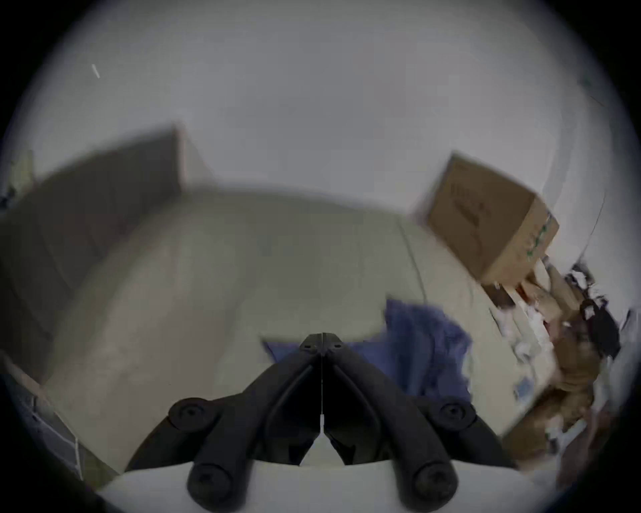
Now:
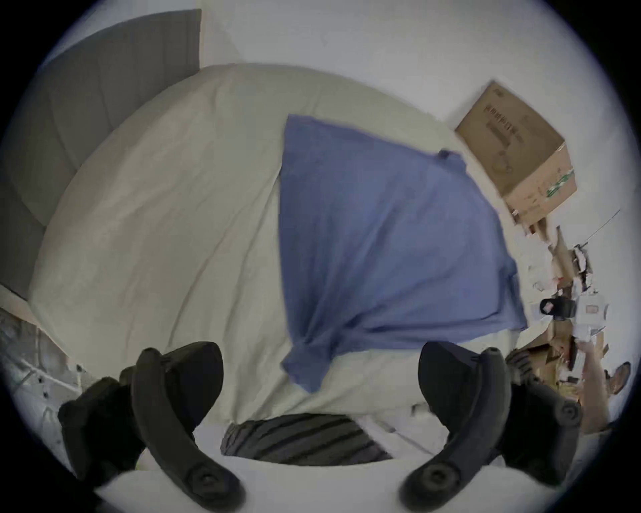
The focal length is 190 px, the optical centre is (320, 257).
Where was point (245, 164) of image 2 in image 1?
[195, 354]
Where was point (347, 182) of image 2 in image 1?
hidden
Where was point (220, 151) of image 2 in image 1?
[177, 335]
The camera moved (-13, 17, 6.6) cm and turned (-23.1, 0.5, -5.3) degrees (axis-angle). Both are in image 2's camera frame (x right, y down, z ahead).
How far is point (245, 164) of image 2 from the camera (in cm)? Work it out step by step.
In image 1: (195, 354)
Lens distortion: too large to triangulate
Estimated depth ~ 23.9 cm
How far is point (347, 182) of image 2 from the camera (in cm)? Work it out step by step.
In image 1: hidden, so can't triangulate
Estimated depth ~ 27.3 cm
